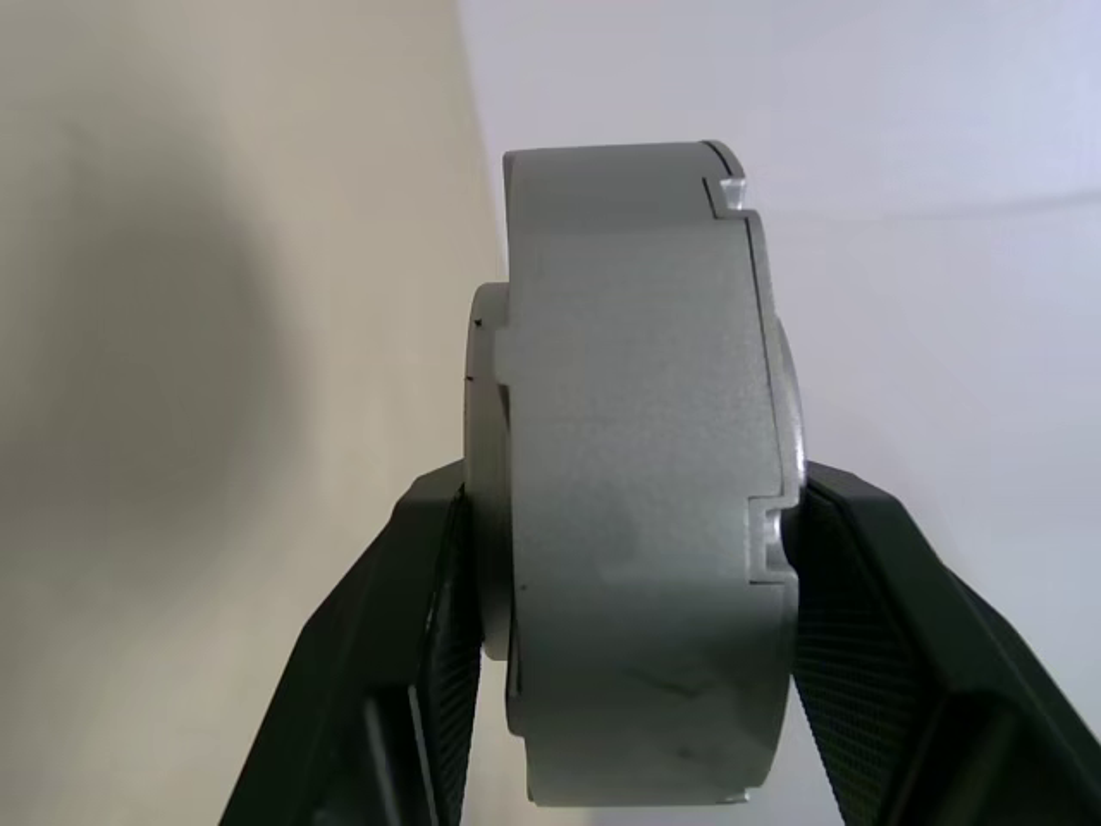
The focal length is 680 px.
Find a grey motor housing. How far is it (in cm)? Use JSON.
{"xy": [637, 429], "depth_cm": 7.3}
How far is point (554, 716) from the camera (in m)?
0.077
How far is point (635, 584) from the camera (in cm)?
7.1
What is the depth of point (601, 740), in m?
0.078
